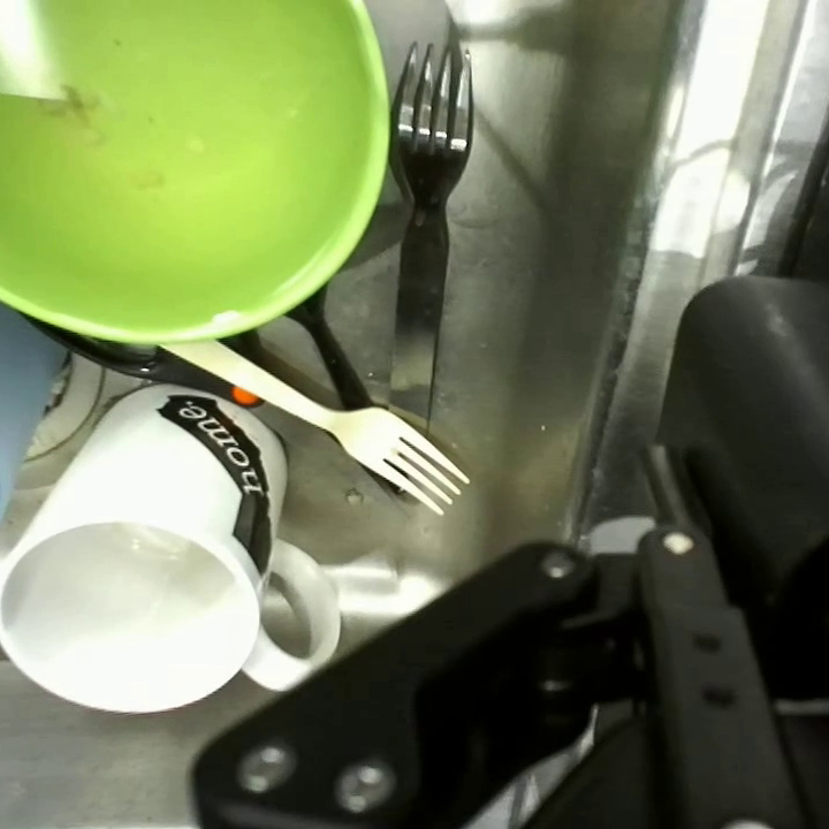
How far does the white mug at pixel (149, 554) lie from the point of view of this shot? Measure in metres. 0.302 m
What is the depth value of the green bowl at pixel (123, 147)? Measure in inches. 11.2 in
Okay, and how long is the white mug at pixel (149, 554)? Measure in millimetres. 128 mm
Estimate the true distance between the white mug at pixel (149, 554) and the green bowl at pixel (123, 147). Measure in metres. 0.141 m
